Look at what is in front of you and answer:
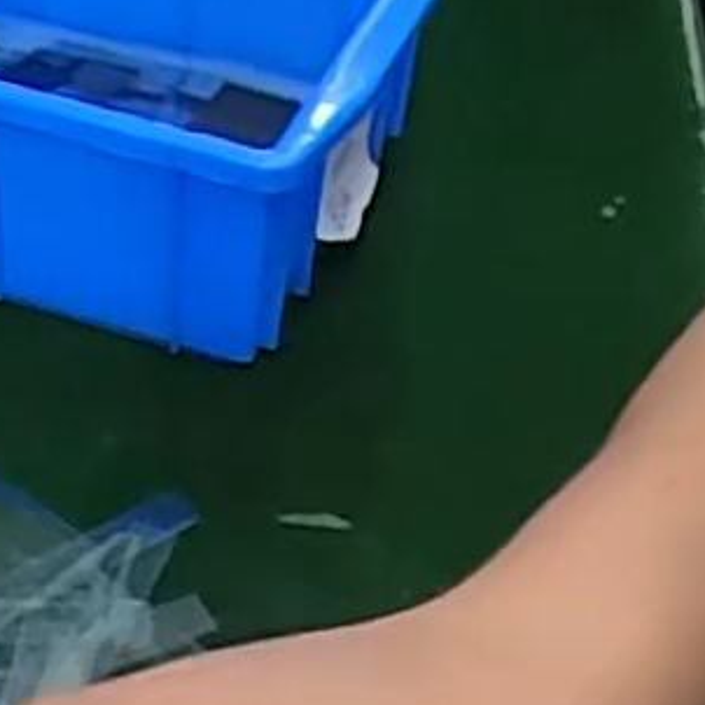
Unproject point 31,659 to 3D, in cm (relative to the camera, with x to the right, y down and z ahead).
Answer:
(-6.4, 6.1, 29.1)

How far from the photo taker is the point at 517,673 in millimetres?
181

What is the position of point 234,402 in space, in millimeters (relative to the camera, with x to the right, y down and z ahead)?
(-28, 12, 356)

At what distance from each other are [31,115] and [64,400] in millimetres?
65

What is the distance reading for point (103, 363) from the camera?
35.5 cm

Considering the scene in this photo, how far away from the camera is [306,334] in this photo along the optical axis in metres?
0.376

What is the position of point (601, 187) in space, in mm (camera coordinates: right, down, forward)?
(99, -65, 627)

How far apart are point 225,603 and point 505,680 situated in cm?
13.6

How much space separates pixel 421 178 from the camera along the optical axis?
2.043 feet

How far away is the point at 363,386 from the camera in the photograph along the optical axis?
0.380m

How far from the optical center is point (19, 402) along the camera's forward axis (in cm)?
34.4

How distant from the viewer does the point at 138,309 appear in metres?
0.361

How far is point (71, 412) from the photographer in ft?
1.123

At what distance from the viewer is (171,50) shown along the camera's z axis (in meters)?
0.441
